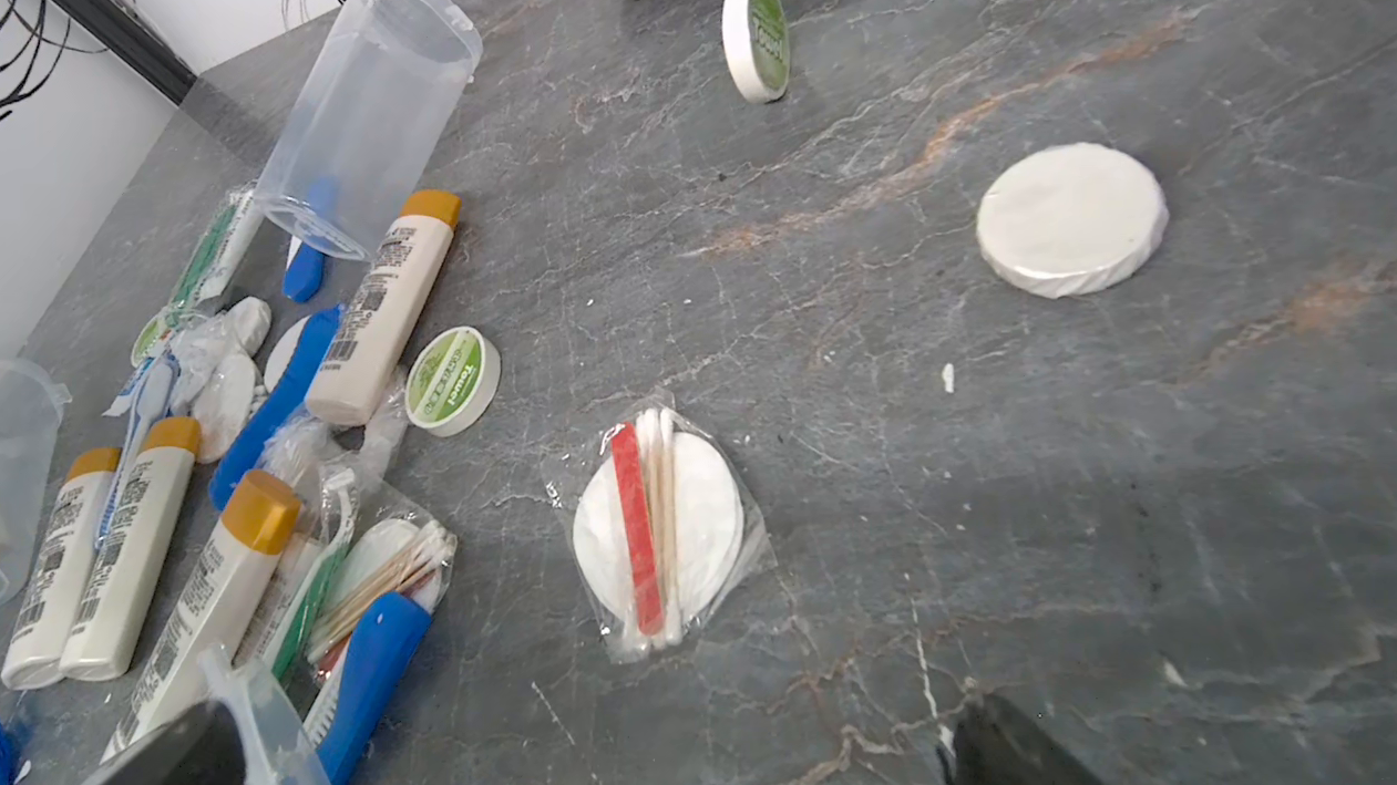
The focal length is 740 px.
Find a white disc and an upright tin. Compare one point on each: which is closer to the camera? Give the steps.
White disc: at (1070, 217), depth ≈ 21.2 cm
Upright tin: at (756, 37), depth ≈ 29.8 cm
Comparison: 21.2 < 29.8
Closer: white disc
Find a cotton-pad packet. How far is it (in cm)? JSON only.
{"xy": [657, 536], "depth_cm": 23.3}
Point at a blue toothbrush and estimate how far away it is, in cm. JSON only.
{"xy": [375, 688], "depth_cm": 25.4}
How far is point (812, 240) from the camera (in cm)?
26.9
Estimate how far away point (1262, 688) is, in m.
0.151
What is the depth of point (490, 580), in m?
0.267
